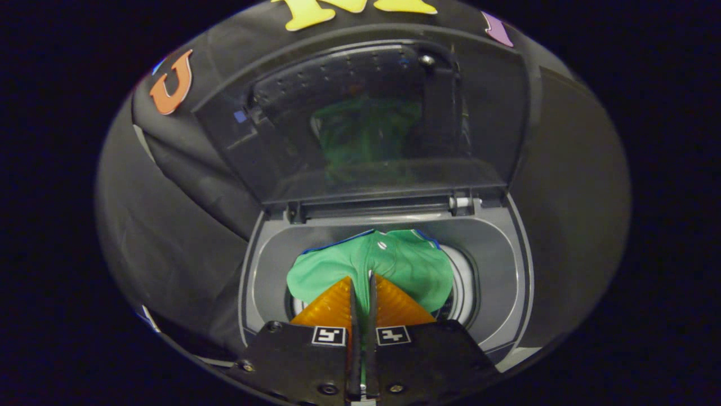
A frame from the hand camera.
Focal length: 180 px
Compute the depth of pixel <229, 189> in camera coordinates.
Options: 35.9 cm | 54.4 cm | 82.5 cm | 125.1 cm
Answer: 54.4 cm
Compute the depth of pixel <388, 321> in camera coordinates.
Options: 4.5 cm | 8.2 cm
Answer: 8.2 cm
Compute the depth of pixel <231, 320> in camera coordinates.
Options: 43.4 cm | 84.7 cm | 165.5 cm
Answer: 43.4 cm
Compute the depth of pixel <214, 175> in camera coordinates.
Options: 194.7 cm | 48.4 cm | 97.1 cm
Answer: 48.4 cm
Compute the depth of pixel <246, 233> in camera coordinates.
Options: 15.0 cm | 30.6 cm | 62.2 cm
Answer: 62.2 cm
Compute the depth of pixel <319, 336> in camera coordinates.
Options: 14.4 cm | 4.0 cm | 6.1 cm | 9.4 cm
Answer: 6.1 cm
